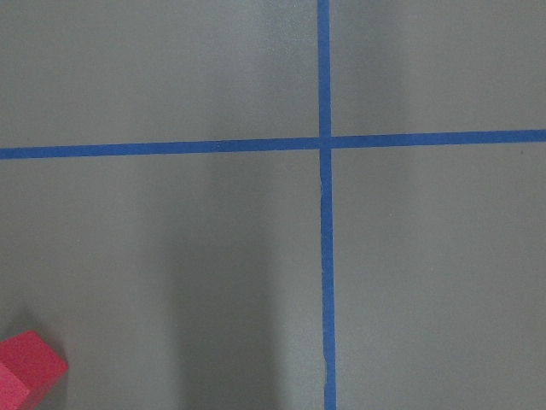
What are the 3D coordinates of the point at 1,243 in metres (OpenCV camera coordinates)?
(-0.251, 0.037, 0.362)

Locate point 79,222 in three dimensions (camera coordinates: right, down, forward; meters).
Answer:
(-0.176, 0.017, 0.357)

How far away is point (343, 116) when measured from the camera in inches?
13.39

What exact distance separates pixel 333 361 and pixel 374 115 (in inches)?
8.48

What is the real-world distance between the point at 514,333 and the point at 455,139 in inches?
6.74

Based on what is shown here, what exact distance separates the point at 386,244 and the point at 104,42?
30.9cm

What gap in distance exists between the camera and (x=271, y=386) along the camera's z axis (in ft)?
1.134

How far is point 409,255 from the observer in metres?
0.337

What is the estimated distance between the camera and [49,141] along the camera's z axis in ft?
1.176

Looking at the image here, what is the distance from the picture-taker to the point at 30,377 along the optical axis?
0.318m

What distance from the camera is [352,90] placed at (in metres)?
0.340

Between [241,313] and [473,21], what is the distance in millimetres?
320

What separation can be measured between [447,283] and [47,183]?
36.6cm

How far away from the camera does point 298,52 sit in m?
0.343

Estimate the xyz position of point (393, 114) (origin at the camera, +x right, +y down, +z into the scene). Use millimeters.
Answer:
(103, -76, 337)

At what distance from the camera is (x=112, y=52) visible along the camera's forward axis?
35.4 cm

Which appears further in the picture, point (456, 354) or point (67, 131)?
point (67, 131)

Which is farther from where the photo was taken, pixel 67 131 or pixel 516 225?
pixel 67 131

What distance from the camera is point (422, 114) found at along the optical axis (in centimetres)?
33.5

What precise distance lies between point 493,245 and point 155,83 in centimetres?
32.5

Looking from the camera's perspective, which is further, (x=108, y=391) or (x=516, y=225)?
(x=108, y=391)
